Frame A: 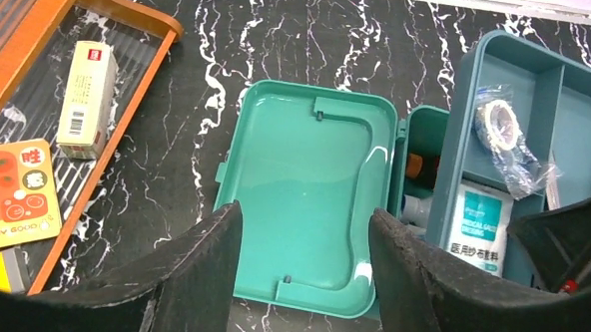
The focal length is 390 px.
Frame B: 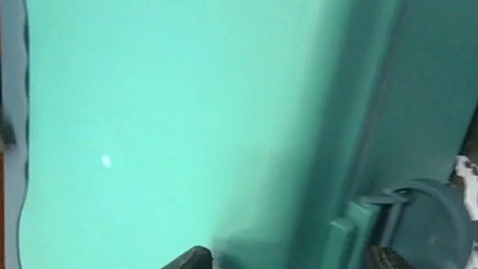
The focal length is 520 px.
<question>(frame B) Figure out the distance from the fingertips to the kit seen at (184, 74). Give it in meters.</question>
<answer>0.059</answer>
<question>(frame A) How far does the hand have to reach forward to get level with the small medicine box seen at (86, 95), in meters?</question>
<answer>0.223</answer>
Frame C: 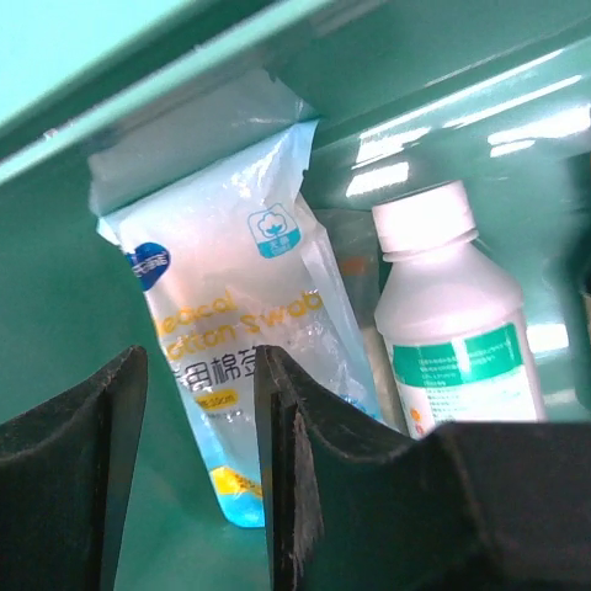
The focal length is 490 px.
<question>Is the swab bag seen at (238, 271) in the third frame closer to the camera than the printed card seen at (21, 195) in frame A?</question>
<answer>yes</answer>
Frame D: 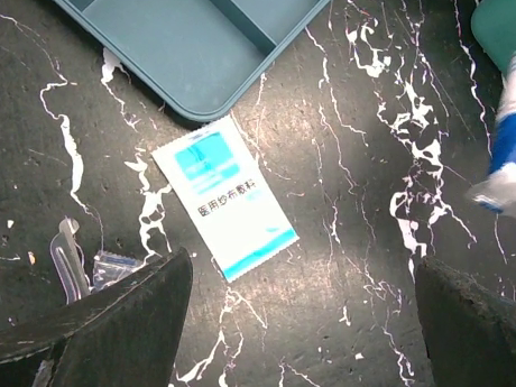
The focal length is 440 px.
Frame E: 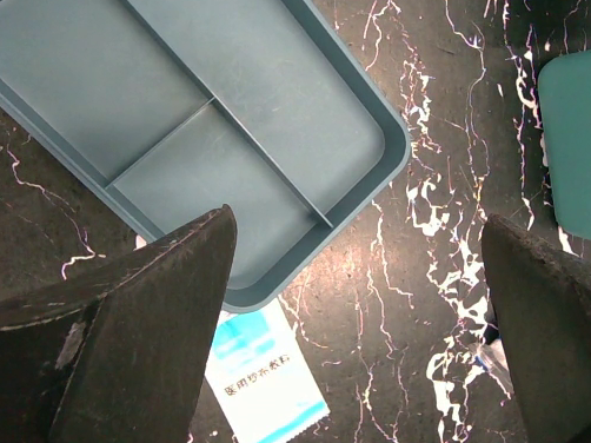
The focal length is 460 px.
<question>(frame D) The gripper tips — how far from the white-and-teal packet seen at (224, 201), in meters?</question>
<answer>0.165</answer>
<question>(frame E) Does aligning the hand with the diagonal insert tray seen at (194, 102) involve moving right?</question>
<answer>no</answer>
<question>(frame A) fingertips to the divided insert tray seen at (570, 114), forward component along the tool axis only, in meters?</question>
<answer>0.162</answer>
